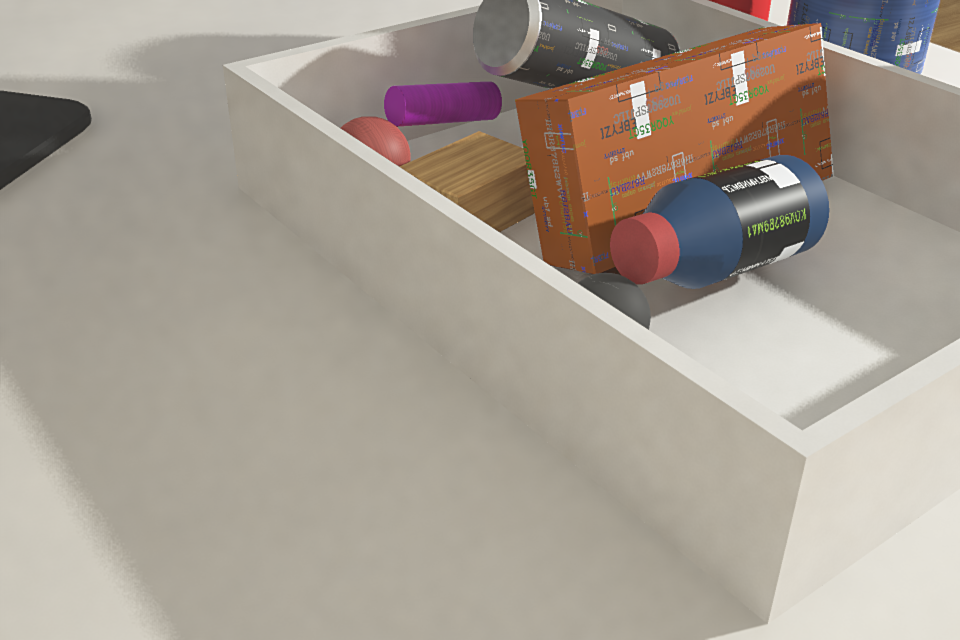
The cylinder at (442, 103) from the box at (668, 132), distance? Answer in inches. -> about 5.6 inches
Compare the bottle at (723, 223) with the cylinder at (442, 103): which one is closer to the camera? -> the bottle
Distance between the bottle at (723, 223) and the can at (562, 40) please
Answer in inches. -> about 6.8 inches
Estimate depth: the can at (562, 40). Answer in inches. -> about 23.4 inches
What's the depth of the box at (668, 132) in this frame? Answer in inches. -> about 21.1 inches
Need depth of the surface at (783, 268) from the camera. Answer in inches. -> about 21.9 inches
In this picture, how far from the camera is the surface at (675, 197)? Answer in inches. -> about 19.0 inches
